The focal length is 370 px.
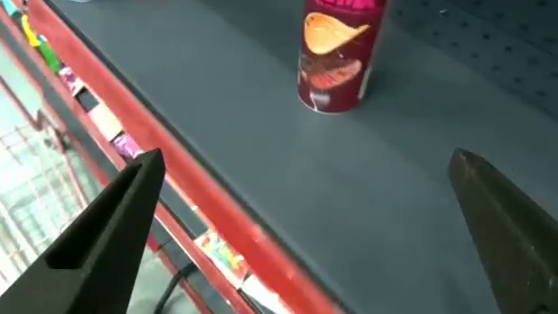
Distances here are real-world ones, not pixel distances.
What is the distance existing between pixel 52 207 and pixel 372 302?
134.8cm

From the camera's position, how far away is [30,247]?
1205 mm

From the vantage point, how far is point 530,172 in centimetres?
33.2

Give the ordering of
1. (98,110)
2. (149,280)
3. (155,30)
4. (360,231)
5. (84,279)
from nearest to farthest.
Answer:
(84,279), (360,231), (155,30), (98,110), (149,280)

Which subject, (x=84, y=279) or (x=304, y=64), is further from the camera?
(x=304, y=64)

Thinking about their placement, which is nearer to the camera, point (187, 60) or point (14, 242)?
point (187, 60)

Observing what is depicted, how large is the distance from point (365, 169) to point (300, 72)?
0.107 meters

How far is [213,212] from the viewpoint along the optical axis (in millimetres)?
312

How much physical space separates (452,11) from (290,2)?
0.633 feet

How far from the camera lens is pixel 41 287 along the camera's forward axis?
0.238 ft

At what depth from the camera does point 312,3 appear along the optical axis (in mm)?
288

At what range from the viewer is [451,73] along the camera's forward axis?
0.404m

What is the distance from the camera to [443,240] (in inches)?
11.37

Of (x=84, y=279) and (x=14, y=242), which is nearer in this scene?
(x=84, y=279)

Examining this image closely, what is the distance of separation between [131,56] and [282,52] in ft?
0.547

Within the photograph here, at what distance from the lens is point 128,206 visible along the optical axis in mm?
98

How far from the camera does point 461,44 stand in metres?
0.408

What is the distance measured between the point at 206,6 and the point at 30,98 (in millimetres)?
1455

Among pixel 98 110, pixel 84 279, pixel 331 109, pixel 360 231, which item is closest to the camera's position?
pixel 84 279

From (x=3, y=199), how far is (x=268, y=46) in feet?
4.364

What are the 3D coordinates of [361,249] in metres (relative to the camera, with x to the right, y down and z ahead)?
(0.064, 0.071, 0.280)

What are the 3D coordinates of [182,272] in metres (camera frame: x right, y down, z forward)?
(-0.285, 0.349, 1.088)

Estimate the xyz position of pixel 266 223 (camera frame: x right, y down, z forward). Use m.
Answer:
(-0.010, 0.053, 0.288)
